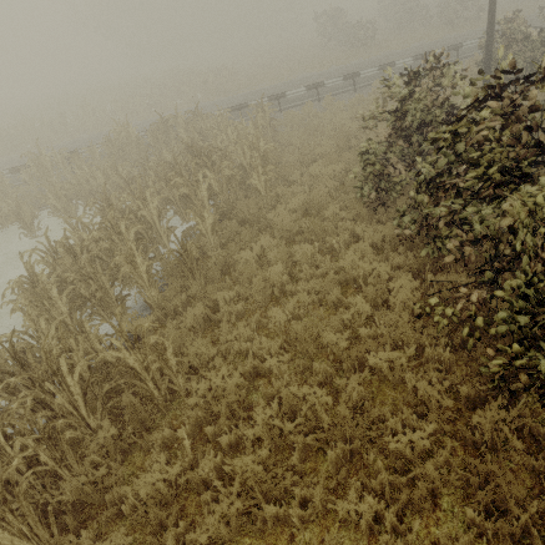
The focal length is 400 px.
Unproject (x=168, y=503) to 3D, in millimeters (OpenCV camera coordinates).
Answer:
(-1122, 2528, 4939)

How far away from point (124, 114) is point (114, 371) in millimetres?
25662

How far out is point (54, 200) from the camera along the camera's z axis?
13939mm

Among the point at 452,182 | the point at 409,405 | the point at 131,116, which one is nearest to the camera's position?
the point at 452,182

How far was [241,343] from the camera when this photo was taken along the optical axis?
6.85 m

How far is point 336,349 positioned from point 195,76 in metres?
29.5

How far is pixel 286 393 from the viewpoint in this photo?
5.54 m

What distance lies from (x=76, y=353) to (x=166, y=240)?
5.11 metres

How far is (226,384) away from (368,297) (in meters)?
2.71

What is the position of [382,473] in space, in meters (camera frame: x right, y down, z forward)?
(1.24, 2.19, 4.67)

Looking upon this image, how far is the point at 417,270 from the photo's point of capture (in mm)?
7414

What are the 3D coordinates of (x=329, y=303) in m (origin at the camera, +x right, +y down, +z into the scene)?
(1.04, 0.51, 7.11)

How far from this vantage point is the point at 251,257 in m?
8.54

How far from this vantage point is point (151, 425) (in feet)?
20.4

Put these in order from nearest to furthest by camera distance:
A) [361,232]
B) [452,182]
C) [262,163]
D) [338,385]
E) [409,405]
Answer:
[452,182] < [409,405] < [338,385] < [361,232] < [262,163]

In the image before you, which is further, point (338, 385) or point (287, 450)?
point (338, 385)

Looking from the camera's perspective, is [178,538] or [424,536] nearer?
[424,536]

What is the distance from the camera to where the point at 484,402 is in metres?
5.06

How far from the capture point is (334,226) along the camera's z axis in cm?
924

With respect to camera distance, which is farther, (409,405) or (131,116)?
(131,116)

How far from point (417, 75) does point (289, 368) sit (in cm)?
674

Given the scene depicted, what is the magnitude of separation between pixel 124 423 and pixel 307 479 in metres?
3.09
